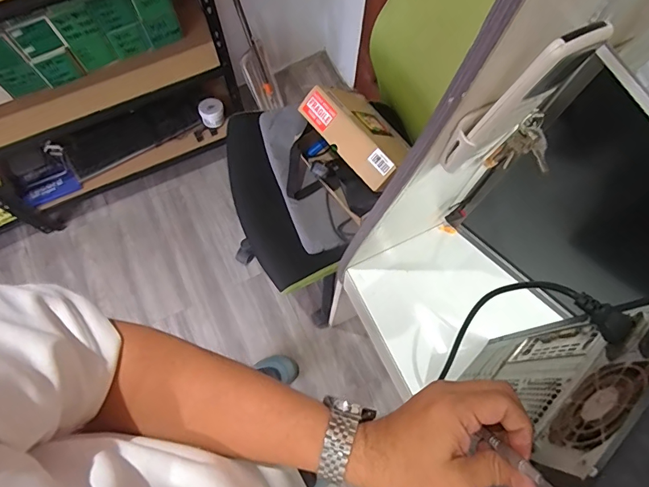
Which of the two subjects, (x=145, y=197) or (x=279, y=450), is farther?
(x=145, y=197)

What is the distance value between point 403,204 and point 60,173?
1.267 metres

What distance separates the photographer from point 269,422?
1.097 feet

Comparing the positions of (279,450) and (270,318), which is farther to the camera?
(270,318)

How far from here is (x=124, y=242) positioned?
1.505m

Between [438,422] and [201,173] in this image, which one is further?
[201,173]

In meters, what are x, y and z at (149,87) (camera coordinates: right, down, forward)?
(-0.476, -0.426, 1.173)

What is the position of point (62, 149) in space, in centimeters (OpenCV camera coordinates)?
(-85.6, -30.8, 140.9)

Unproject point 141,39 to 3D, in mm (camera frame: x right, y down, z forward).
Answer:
(-489, -545, 1151)

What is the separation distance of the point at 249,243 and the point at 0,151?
2.336 ft

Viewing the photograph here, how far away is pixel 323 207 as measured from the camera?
106.5 centimetres

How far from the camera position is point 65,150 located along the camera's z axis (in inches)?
55.77

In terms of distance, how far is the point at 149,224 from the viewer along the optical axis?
4.989 feet

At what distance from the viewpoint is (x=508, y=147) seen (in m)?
0.452

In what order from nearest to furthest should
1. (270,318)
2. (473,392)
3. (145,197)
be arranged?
(473,392) → (270,318) → (145,197)

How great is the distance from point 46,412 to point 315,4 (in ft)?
5.325

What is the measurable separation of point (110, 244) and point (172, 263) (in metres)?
0.239

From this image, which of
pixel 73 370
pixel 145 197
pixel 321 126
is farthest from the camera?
pixel 145 197

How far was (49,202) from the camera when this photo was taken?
138.0 cm

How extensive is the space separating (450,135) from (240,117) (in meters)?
0.917

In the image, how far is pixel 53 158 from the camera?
1418 mm

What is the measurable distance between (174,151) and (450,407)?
4.466 ft

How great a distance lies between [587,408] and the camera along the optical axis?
31.1 centimetres
